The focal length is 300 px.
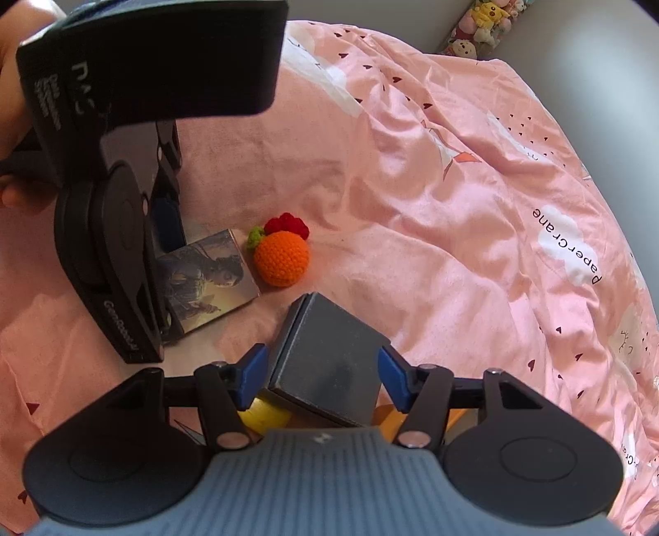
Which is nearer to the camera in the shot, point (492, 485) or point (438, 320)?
point (492, 485)

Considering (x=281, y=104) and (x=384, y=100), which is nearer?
(x=281, y=104)

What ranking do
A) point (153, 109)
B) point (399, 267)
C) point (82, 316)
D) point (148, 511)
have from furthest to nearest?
point (399, 267) → point (82, 316) → point (153, 109) → point (148, 511)

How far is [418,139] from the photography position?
304 millimetres

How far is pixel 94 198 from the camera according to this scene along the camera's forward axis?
68 mm

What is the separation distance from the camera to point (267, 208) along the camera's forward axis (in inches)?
9.24

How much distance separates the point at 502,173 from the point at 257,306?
0.434 m

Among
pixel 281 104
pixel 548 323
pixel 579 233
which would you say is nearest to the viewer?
pixel 281 104

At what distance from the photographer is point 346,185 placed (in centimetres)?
27.1

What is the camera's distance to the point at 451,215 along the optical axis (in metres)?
0.297

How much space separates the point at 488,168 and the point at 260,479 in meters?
0.464

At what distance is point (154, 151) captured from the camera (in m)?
0.115

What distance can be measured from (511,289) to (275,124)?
29.7 cm

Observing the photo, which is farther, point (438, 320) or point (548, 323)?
point (548, 323)

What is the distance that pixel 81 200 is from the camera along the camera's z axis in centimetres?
6.6

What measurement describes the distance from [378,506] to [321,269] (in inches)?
7.92

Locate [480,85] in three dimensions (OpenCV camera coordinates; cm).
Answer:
(37.7, -46.2, 57.1)

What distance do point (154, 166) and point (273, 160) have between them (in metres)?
0.123

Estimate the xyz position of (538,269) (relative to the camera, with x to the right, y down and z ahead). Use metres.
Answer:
(0.304, -0.010, 0.362)

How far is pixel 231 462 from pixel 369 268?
20.6cm

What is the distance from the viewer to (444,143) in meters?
0.374

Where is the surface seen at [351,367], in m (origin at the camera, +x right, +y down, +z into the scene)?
(0.016, 0.055, 0.183)

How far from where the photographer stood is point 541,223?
1.291ft
